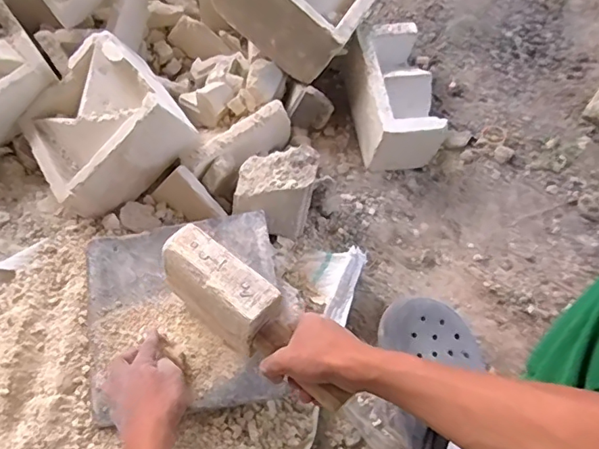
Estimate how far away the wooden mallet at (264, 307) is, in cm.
56.0
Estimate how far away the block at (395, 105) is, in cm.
81.3
